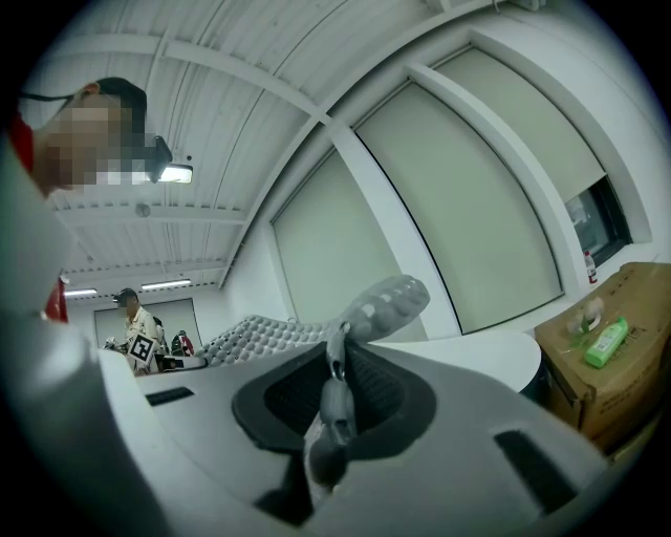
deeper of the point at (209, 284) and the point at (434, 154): The point at (209, 284)
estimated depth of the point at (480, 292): 0.81 m
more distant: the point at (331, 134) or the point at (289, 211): The point at (289, 211)
